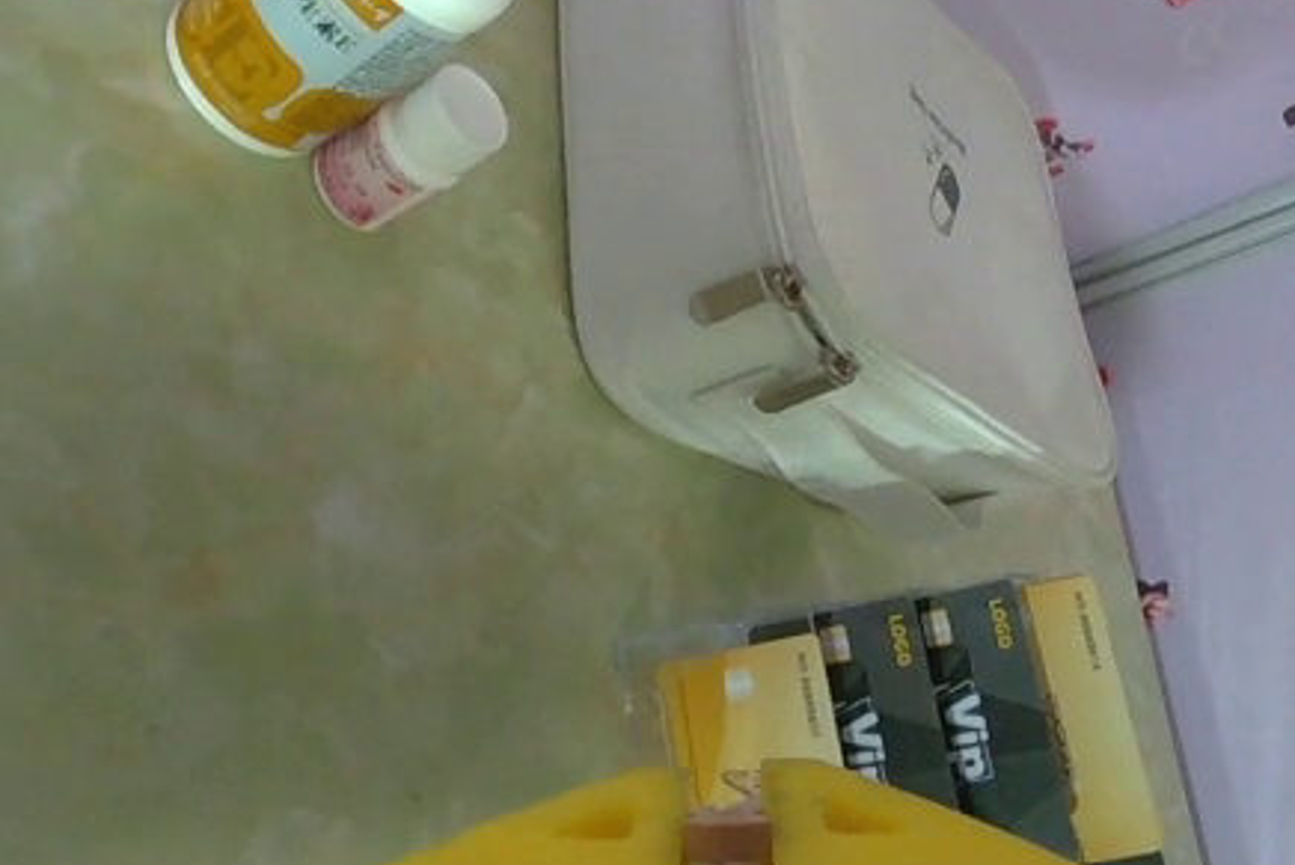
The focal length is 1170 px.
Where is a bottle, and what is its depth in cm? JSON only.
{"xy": [432, 135], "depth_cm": 30.3}
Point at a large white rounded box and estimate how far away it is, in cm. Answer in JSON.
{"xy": [827, 298], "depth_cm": 34.6}
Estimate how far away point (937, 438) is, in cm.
40.9
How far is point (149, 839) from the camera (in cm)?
23.3
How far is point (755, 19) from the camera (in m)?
0.379
